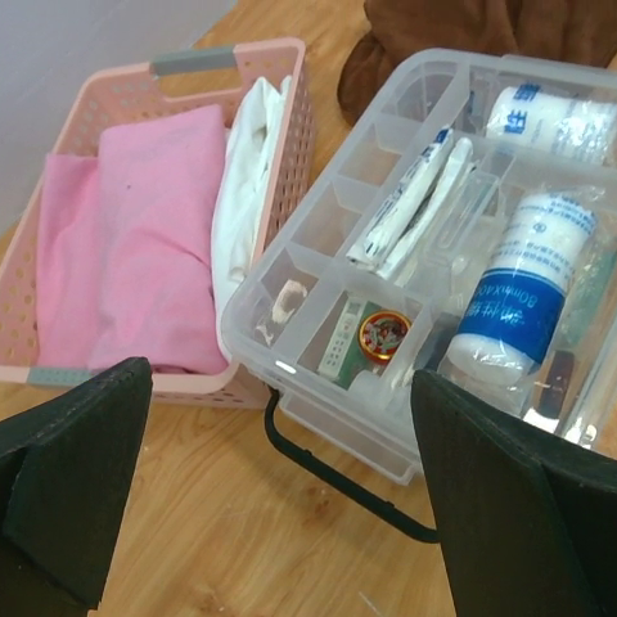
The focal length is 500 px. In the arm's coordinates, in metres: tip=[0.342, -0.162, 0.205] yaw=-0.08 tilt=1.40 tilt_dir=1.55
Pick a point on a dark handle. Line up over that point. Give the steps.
Dark handle: at (378, 507)
Spot straight below the gripper: (380, 491)
Error right in the image ≈ -0.001 m
Error up in the image ≈ -0.009 m
Image right, in the arm's axes = (cos(yaw), sin(yaw)) = (cos(-0.08), sin(-0.08)) = (0.997, -0.080)
Image up, in the arm's axes = (-sin(yaw), cos(yaw)) = (0.080, 0.997)
Move = error right * image right + error up * image up = -0.001 * (0.997, -0.080) + (-0.009) * (0.080, 0.997) = (-0.002, -0.009) m
Target = tip + move = (0.342, -0.162) + (-0.002, -0.009) = (0.340, -0.171) m
Length of the move = sqrt((-0.002)^2 + (-0.009)^2) = 0.009 m
Already lined up (within 0.02 m)? 0.009 < 0.02, so yes
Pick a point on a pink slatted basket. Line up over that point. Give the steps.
Pink slatted basket: at (124, 95)
Spot straight below the gripper: (380, 491)
Error right in the image ≈ -0.197 m
Error up in the image ≈ 0.340 m
Image right, in the arm's axes = (cos(yaw), sin(yaw)) = (cos(-0.08), sin(-0.08)) = (0.997, -0.080)
Image up, in the arm's axes = (-sin(yaw), cos(yaw)) = (0.080, 0.997)
Move = error right * image right + error up * image up = -0.197 * (0.997, -0.080) + 0.340 * (0.080, 0.997) = (-0.169, 0.355) m
Target = tip + move = (0.342, -0.162) + (-0.169, 0.355) = (0.173, 0.193) m
Length of the move = sqrt((-0.169)^2 + 0.355^2) = 0.393 m
Already lined up (within 0.02 m)? 0.393 >= 0.02, so no
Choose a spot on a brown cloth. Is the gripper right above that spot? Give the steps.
Brown cloth: at (570, 31)
Spot straight below the gripper: (380, 491)
Error right in the image ≈ 0.186 m
Error up in the image ≈ 0.351 m
Image right, in the arm's axes = (cos(yaw), sin(yaw)) = (cos(-0.08), sin(-0.08)) = (0.997, -0.080)
Image up, in the arm's axes = (-sin(yaw), cos(yaw)) = (0.080, 0.997)
Move = error right * image right + error up * image up = 0.186 * (0.997, -0.080) + 0.351 * (0.080, 0.997) = (0.214, 0.335) m
Target = tip + move = (0.342, -0.162) + (0.214, 0.335) = (0.556, 0.173) m
Length of the move = sqrt(0.214^2 + 0.335^2) = 0.398 m
Lined up (within 0.02 m)? 0.398 >= 0.02, so no
